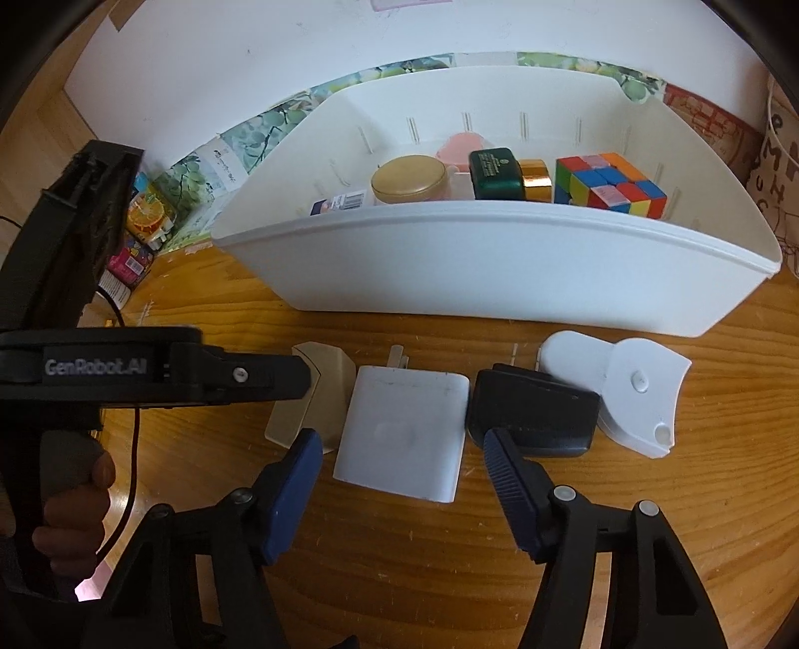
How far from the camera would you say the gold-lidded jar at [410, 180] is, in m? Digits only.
0.184

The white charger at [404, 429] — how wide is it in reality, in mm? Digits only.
54

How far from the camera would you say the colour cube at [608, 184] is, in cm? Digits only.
12.7

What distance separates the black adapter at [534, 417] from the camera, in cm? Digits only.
12.2

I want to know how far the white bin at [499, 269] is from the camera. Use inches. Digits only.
4.9

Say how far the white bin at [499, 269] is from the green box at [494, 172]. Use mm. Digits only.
58

